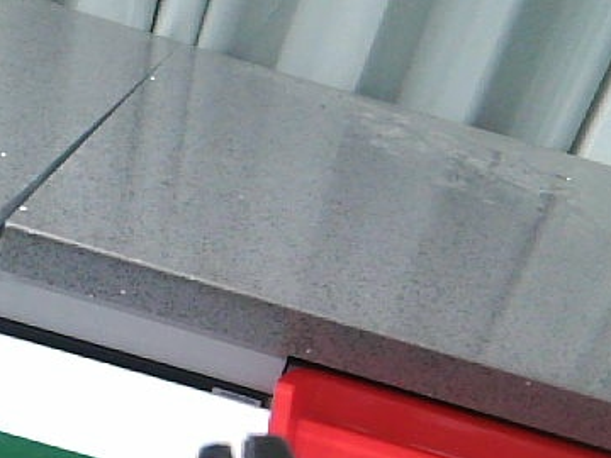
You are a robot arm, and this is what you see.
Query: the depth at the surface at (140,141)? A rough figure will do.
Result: around 0.77 m
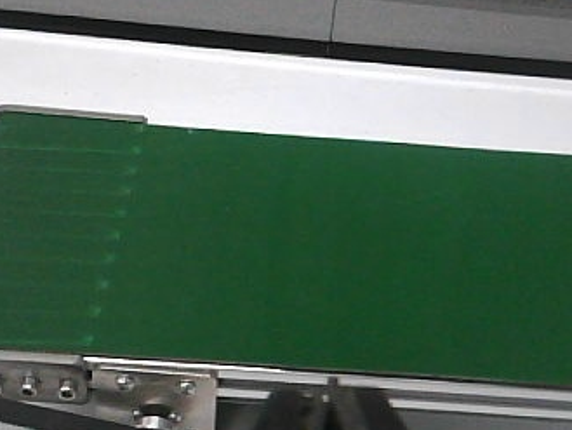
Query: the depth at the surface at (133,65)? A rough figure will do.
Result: around 0.60 m
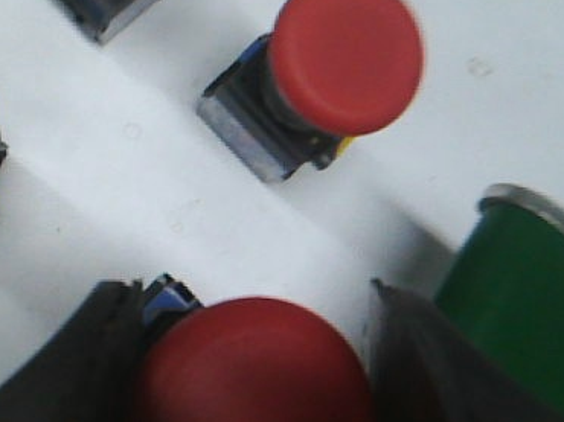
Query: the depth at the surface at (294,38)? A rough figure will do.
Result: around 0.17 m
